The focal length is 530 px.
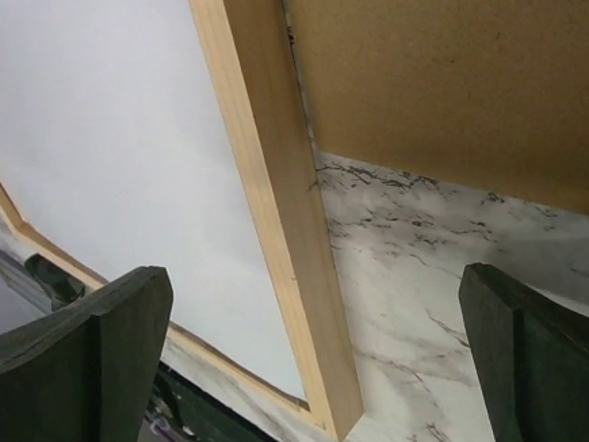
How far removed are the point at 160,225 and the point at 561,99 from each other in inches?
8.26

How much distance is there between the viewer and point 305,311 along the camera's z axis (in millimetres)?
197

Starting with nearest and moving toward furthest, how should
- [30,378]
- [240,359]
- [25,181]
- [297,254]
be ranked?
[30,378], [297,254], [240,359], [25,181]

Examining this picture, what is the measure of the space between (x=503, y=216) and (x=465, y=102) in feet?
0.11

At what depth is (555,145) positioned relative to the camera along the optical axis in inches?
4.46

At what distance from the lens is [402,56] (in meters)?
0.13

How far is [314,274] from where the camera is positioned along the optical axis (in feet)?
0.64

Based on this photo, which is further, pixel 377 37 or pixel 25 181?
pixel 25 181

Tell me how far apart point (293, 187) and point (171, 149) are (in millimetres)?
78

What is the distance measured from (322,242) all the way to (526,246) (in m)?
0.08

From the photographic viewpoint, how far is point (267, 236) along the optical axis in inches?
7.16

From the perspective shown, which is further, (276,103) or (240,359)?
(240,359)

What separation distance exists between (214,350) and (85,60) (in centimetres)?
16.9

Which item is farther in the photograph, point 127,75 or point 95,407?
point 127,75

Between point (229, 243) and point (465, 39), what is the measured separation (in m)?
0.15

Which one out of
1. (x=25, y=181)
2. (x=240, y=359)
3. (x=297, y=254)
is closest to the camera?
(x=297, y=254)

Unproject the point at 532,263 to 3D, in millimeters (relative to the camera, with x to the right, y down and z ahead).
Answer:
(64, 12, 139)

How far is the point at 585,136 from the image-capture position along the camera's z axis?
0.353 ft

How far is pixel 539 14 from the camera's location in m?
0.10

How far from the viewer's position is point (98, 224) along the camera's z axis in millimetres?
331

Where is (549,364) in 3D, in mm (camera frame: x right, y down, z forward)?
(43, 24, 87)

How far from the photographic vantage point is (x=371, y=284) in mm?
194

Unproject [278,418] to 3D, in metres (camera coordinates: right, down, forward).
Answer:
(-0.010, 0.128, 0.350)
